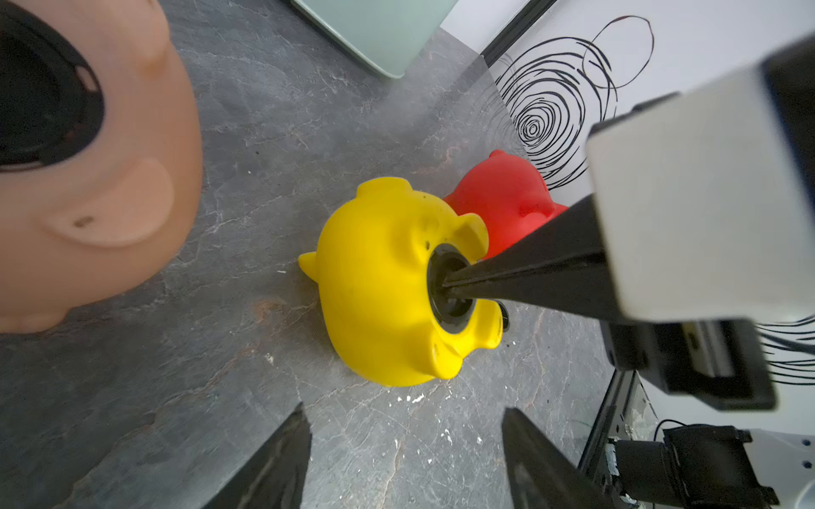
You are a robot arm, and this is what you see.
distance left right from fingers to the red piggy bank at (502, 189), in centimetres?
right 9.8 cm
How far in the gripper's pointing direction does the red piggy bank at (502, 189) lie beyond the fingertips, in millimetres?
about 223 mm
